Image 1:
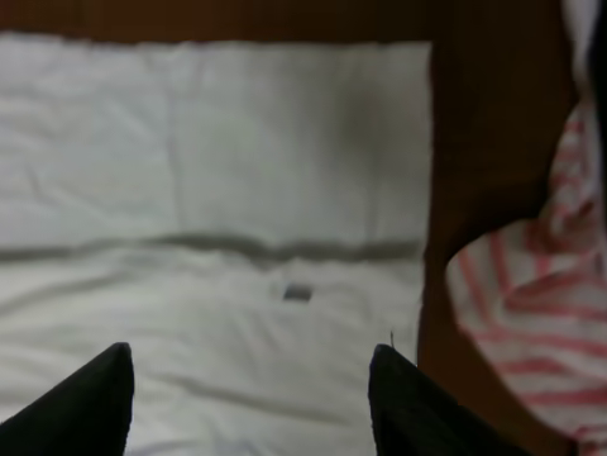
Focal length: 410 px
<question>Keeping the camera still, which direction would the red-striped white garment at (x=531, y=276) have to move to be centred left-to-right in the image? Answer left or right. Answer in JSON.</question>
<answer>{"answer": "left"}</answer>
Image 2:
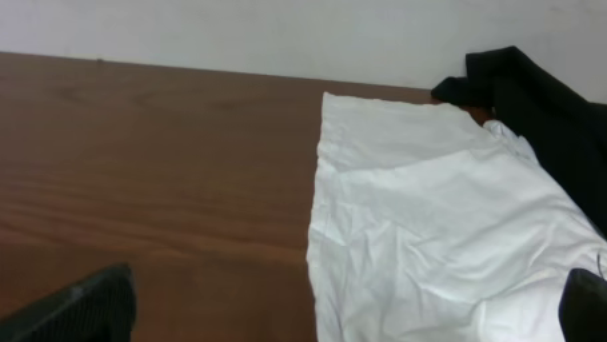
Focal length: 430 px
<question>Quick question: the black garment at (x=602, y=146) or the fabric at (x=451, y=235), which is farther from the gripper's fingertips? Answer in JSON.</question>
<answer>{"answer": "black garment"}</answer>
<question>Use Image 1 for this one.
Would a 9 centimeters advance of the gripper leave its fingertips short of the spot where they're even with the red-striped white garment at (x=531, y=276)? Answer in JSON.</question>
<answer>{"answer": true}</answer>
